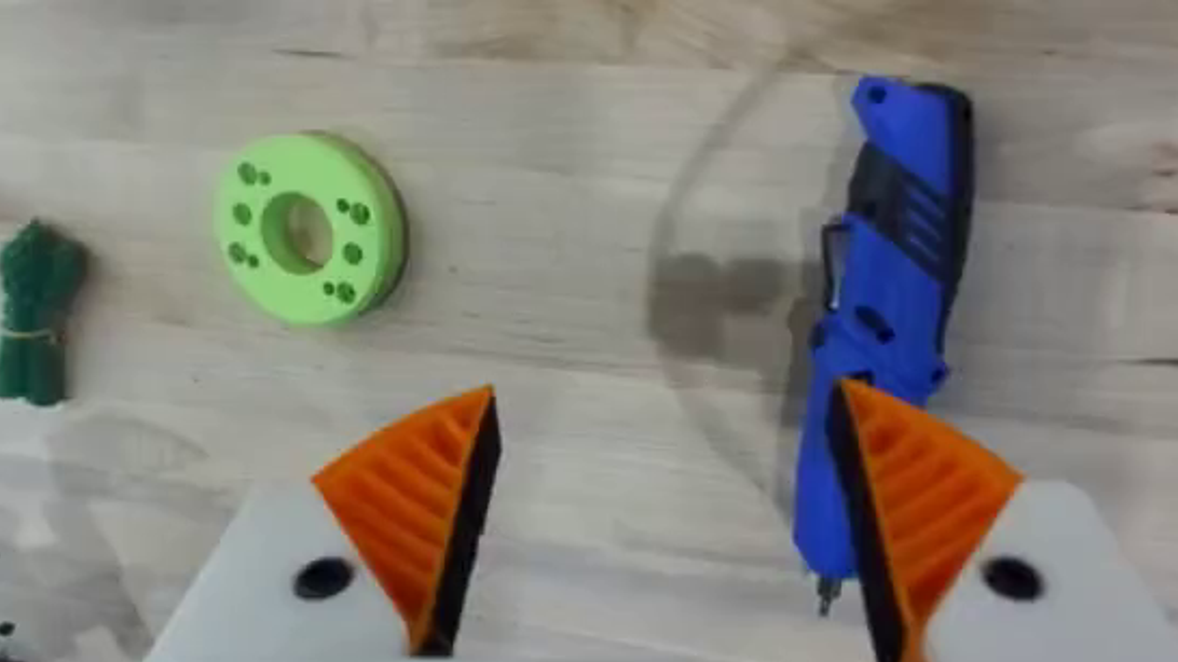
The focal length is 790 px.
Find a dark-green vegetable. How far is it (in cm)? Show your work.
Location: (37, 313)
Edge pixels: (19, 400), (49, 225)
Apparent span = sqrt((49 - 19)^2 + (400 - 225)^2) = 178 px
Physical span: about 9.7 cm
Distance = focal length * physical span / apparent span = 790 * 9.7 / 178 = 43.1 cm
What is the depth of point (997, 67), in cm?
30.9
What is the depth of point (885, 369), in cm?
30.9
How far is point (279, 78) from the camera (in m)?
0.370
